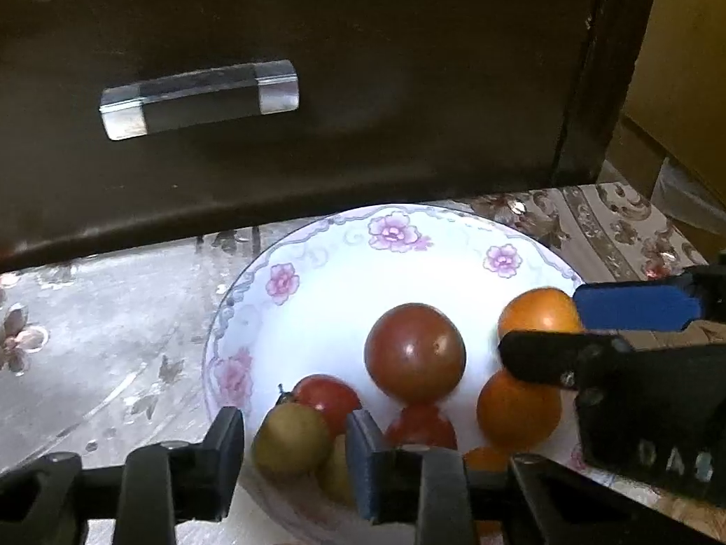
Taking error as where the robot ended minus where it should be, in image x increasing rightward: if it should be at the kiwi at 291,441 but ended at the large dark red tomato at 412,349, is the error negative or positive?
positive
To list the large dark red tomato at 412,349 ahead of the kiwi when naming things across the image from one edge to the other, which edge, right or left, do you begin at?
right
